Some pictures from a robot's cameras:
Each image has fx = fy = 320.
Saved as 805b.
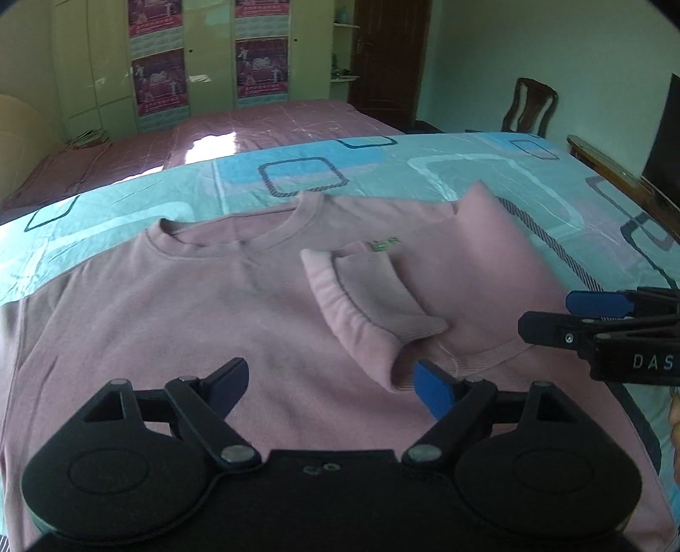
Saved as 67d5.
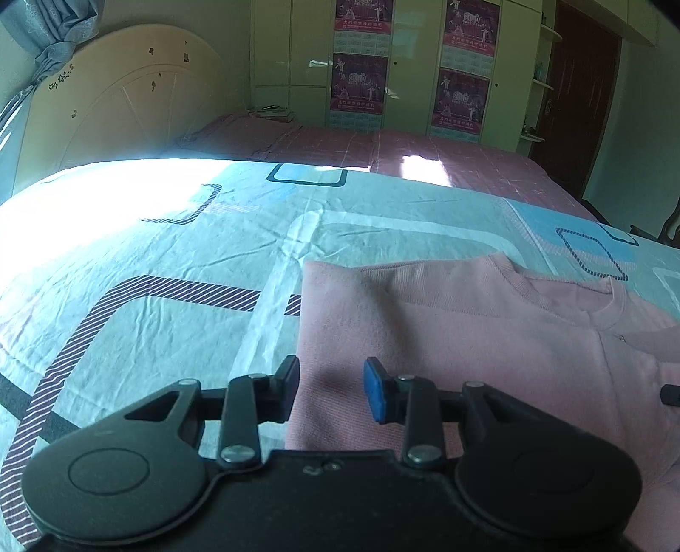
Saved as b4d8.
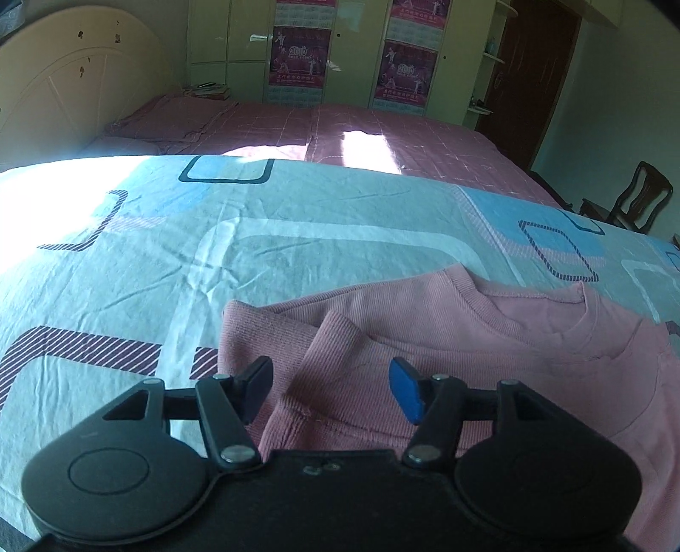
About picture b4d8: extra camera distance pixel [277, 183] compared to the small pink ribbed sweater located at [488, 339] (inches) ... 4.5
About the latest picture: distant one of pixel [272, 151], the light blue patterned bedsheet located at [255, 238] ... pixel [272, 151]
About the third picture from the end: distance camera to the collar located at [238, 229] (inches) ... 12.0
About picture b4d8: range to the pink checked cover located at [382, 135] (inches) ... 47.7
